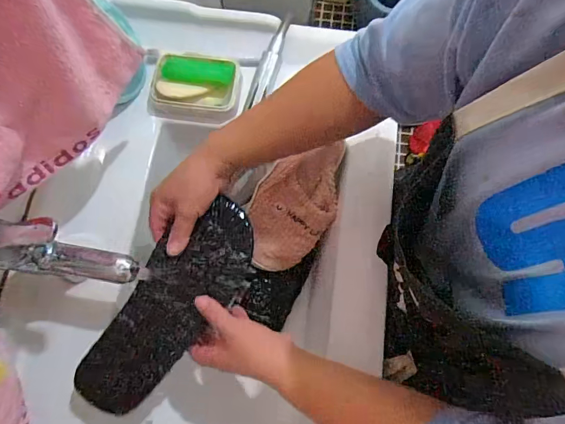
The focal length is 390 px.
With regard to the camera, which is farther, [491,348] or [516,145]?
[491,348]

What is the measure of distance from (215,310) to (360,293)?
0.806 ft

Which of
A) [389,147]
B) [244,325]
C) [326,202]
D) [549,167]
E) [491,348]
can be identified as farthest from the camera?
[326,202]

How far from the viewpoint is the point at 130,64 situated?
1.404ft

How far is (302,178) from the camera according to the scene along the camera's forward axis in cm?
55.0

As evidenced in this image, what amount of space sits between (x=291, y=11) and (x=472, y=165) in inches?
57.72

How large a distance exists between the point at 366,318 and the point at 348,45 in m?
0.379

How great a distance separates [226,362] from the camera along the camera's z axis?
0.398 m

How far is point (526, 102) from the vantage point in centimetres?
20.7

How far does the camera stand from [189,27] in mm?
592

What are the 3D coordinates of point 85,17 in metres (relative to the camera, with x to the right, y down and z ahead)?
(-0.182, -0.180, 0.358)

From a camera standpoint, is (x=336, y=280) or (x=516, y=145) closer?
(x=516, y=145)

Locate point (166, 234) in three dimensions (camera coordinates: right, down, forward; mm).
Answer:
(-130, 25, 435)

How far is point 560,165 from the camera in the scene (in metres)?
0.201

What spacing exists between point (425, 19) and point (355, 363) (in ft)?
1.496

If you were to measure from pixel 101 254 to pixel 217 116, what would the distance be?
0.262 meters

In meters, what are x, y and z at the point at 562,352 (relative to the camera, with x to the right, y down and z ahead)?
(0.145, 0.073, 0.201)

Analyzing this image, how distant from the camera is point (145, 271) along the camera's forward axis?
43.6cm

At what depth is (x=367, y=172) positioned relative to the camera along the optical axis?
525 mm

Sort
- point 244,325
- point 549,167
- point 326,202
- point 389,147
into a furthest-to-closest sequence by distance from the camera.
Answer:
point 326,202 → point 389,147 → point 244,325 → point 549,167

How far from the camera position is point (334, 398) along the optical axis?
35.3 centimetres

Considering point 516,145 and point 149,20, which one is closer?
point 516,145

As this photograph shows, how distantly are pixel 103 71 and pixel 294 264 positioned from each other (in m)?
0.352
